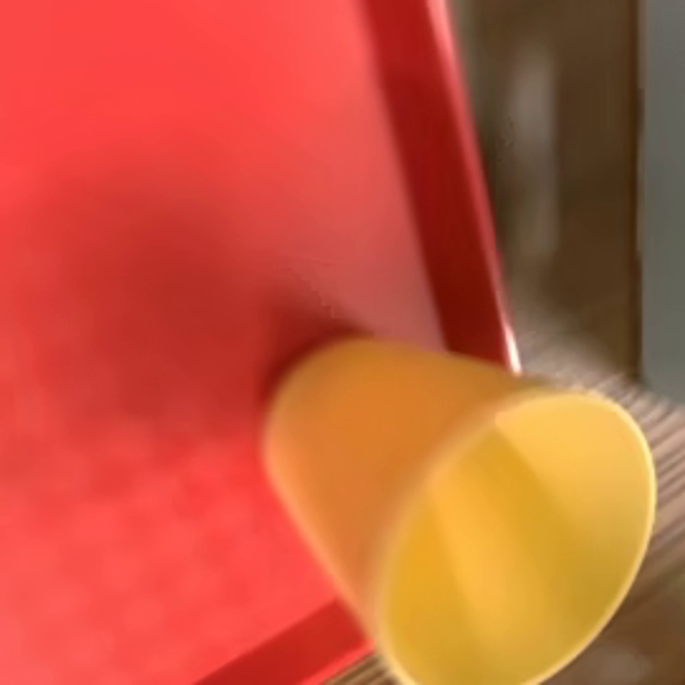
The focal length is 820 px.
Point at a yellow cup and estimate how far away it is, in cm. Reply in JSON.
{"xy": [443, 441], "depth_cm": 15.7}
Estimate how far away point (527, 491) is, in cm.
20.8
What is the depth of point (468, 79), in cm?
23.2
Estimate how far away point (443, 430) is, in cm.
16.0
